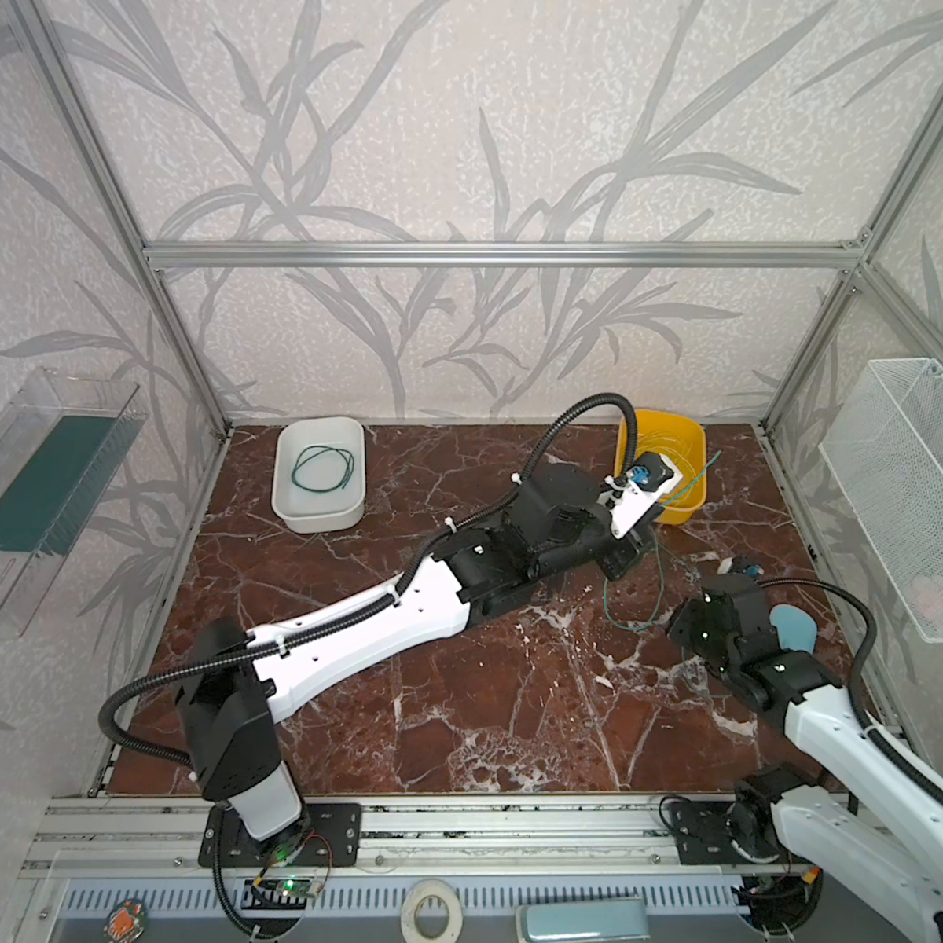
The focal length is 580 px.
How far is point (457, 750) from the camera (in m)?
0.826
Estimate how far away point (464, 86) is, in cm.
80.1
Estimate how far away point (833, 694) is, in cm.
56.8
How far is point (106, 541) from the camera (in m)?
0.905
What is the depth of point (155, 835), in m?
0.766
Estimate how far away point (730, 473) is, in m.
1.158
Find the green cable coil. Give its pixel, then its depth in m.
(310, 452), 1.174 m
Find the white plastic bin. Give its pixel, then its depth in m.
(319, 469), 1.151 m
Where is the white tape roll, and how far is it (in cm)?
(431, 911), 70.6 cm
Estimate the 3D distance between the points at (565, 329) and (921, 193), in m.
0.571
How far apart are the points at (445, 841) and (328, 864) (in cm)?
14.8
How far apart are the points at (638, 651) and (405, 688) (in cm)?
37.0
